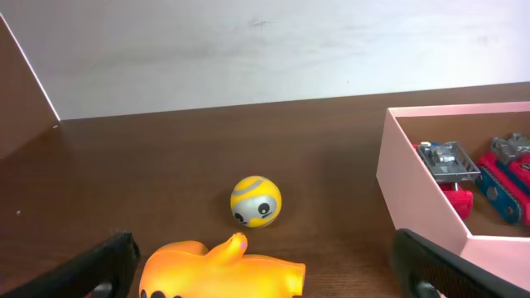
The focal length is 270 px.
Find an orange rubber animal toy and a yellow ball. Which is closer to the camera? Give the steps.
Orange rubber animal toy: at (188, 272), depth ≈ 20.7 cm
Yellow ball: at (257, 197), depth ≈ 29.4 cm
Depths: 20.7 < 29.4
Closer to the camera: orange rubber animal toy
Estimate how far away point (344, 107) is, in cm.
55.2
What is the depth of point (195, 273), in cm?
20.5
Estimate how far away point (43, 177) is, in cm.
46.8
